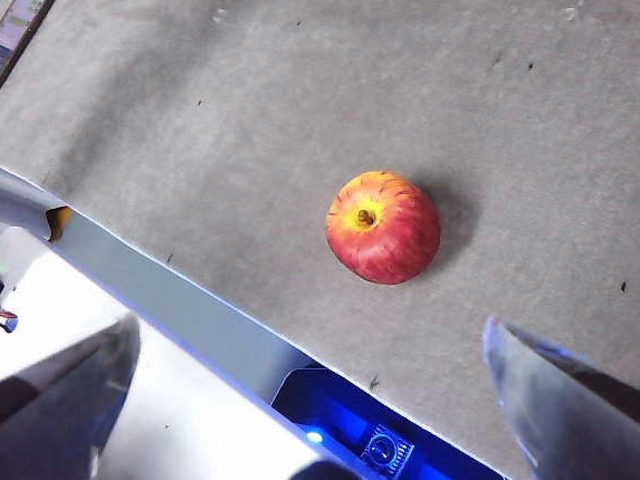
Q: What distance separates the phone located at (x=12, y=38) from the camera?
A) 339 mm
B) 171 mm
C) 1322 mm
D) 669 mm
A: D) 669 mm
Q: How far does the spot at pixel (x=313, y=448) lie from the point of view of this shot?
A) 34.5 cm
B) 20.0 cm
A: A) 34.5 cm
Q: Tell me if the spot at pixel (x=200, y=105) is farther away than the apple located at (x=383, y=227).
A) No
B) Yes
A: B) Yes
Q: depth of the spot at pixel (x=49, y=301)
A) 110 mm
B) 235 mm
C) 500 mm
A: C) 500 mm
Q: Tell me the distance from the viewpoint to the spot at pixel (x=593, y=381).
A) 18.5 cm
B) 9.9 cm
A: B) 9.9 cm
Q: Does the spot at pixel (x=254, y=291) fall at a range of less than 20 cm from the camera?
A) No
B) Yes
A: A) No
